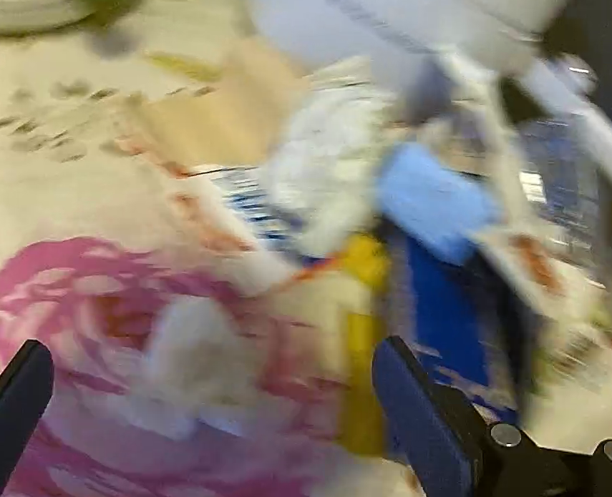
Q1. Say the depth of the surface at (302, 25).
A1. 25.7 cm.

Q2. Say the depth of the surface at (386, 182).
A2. 18.6 cm.

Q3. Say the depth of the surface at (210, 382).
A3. 13.5 cm.

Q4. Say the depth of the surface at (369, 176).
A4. 18.5 cm.

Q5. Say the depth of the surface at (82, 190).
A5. 18.2 cm.

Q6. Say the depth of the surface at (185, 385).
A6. 13.0 cm.

